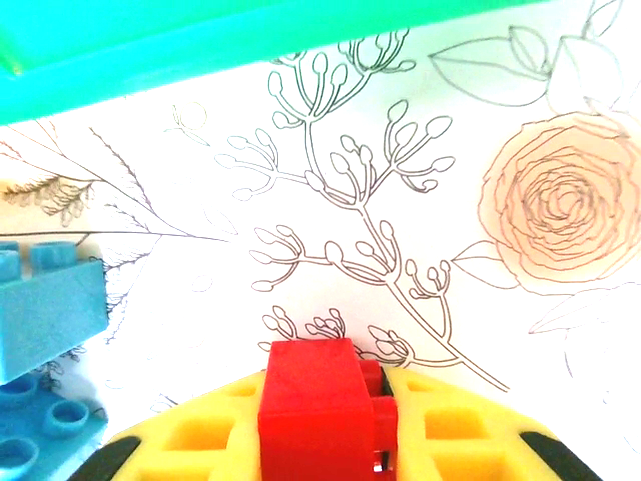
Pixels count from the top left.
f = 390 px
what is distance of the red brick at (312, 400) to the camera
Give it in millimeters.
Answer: 67 millimetres
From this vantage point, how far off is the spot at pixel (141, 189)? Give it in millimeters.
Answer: 98 millimetres
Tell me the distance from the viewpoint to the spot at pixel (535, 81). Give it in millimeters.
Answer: 84 millimetres
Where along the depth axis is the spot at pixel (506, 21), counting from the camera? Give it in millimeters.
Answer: 83 millimetres
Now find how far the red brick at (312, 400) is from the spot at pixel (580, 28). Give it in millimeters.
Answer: 93 millimetres
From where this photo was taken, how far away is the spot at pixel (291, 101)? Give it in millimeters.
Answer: 91 millimetres
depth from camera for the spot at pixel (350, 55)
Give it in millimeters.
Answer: 88 millimetres
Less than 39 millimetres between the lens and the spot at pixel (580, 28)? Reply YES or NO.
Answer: NO
